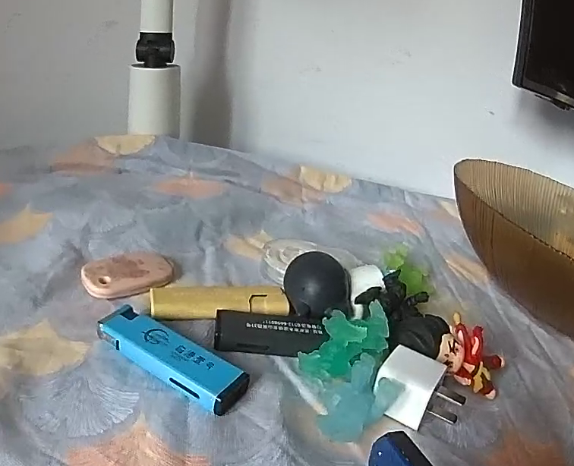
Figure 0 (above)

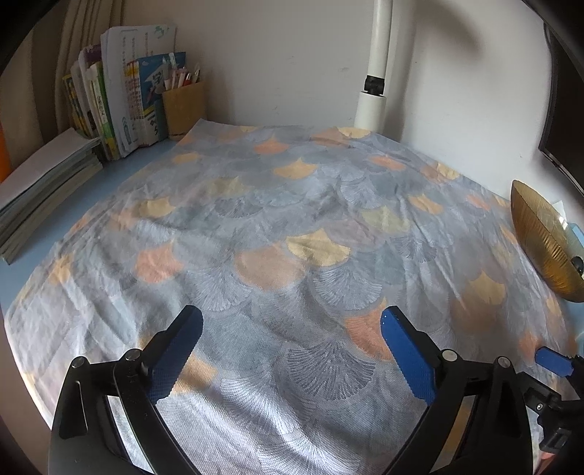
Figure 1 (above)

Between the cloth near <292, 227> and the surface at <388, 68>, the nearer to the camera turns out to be the cloth near <292, 227>.
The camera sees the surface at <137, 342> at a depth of 11.9 centimeters.
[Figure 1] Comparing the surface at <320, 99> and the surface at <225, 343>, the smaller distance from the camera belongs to the surface at <225, 343>.
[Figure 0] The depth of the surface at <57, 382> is 19.1 centimeters.
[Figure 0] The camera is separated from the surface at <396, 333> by 23.5 centimeters.
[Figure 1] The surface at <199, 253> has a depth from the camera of 18.2 centimeters.
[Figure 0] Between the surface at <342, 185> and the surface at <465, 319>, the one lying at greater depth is the surface at <342, 185>.
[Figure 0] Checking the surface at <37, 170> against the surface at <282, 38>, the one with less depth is the surface at <37, 170>.
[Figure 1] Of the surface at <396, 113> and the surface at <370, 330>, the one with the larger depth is the surface at <396, 113>.
